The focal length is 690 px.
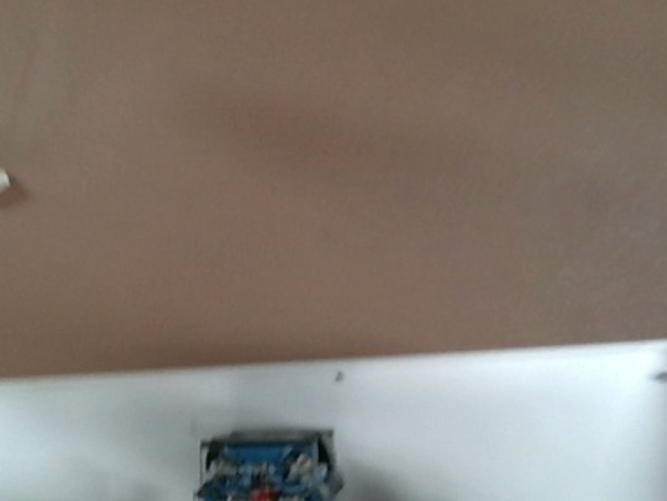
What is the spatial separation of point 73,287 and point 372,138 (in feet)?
0.71

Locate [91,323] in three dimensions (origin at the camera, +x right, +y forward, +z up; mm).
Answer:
(-159, 440, -48)

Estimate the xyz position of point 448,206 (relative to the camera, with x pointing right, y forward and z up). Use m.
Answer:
(0.067, 0.409, 0.026)

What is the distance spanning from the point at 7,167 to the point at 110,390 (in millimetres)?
308

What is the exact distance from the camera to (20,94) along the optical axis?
459 millimetres

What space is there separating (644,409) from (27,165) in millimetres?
408

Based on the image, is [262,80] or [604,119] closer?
[604,119]

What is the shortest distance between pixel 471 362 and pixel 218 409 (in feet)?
0.25

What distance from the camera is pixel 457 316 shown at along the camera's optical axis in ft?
1.32

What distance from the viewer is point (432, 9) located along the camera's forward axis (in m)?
0.42

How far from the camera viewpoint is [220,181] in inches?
17.02

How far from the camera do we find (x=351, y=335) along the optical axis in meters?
0.41

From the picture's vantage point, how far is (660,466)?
18.7 cm

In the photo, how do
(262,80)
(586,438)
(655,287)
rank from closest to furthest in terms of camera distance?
(586,438)
(655,287)
(262,80)

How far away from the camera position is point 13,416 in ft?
0.70

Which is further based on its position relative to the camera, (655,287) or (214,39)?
(214,39)

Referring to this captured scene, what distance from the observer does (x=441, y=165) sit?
41.1 cm

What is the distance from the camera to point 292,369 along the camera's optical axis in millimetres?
204

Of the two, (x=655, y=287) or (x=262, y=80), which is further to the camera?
(x=262, y=80)

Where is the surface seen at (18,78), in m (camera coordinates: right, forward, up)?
(-0.216, 0.460, 0.117)

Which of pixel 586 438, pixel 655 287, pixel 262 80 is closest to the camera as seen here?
pixel 586 438

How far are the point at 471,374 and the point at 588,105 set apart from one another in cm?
25.7
